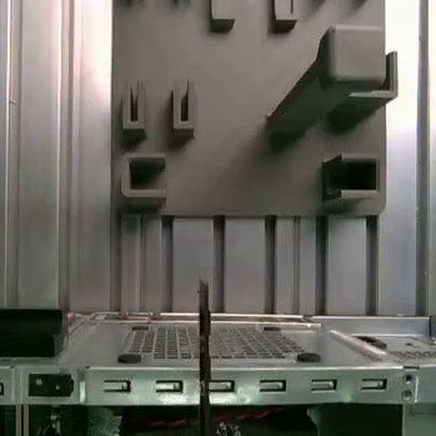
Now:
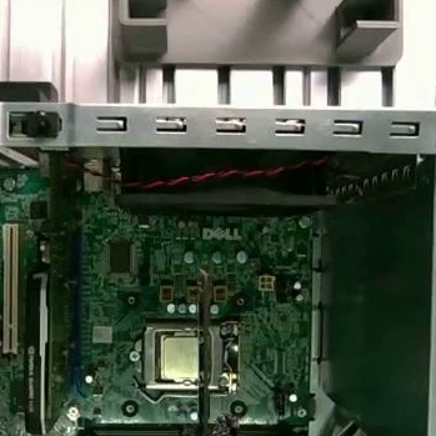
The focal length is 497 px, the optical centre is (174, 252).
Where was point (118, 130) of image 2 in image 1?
[122, 391]
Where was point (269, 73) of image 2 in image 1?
[261, 221]
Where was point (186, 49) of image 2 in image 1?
[183, 202]
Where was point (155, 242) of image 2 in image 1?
hidden
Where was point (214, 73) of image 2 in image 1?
[210, 222]
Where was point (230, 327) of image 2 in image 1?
out of view
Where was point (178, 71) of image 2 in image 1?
[176, 222]
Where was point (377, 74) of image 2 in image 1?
[362, 222]
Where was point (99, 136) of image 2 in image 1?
[106, 396]
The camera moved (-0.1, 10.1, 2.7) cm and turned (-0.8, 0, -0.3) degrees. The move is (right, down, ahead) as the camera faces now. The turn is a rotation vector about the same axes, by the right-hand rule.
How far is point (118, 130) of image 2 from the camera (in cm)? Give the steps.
Same point in image 1: (122, 391)
Lens distortion: small
Corrected for the turn = (122, 391) rotated by (0.8, 0, 0.3) degrees = (121, 383)
Disparity in y = 383 - 130 = 253 px
Pixels from centre = 383 - 252 = 131 px
Depth = (focal length * move down - pixels from centre * move ahead) / disparity = (497 * 10.1 - 131 * 2.7) / 253 = (5019.7 - 353.7) / 253 = 4666 / 253 = 18.4 cm
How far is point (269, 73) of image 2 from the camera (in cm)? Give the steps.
Same point in image 1: (261, 221)
Lens distortion: small
Corrected for the turn = (261, 221) rotated by (0.8, 0, 0.3) degrees = (261, 214)
Disparity in y = 214 - 73 = 141 px
Pixels from centre = 214 - 252 = -38 px
Depth = (focal length * move down - pixels from centre * move ahead) / disparity = (497 * 10.1 - (-38) * 2.7) / 141 = (5019.7 - (-102.6)) / 141 = 5122.3 / 141 = 36.3 cm
